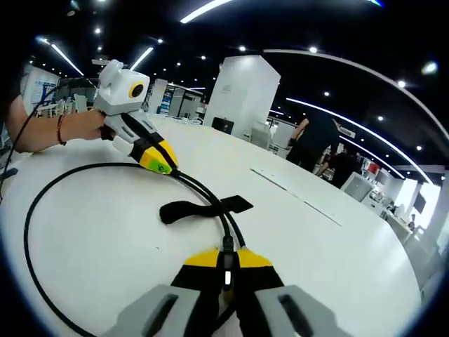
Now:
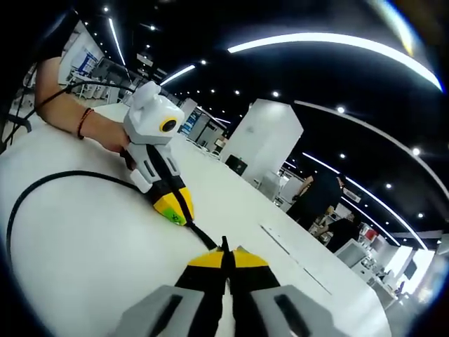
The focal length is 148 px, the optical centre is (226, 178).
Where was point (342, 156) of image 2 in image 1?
[326, 94]
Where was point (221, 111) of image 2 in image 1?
[193, 80]
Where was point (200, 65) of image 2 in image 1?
[158, 44]
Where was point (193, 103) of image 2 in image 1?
[163, 82]
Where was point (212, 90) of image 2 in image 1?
[178, 64]
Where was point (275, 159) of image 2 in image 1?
[258, 110]
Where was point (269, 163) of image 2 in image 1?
[253, 115]
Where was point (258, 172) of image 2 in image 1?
[246, 126]
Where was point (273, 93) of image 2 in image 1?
[239, 48]
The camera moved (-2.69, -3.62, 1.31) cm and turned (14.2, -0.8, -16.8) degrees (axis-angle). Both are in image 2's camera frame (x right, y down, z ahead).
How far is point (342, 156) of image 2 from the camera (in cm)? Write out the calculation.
In image 1: (326, 94)
Lens distortion: too large to triangulate
Estimated depth ~ 320.0 cm
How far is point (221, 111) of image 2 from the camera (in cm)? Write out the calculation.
In image 1: (193, 80)
Lens distortion: too large to triangulate
Estimated depth ~ 515.5 cm
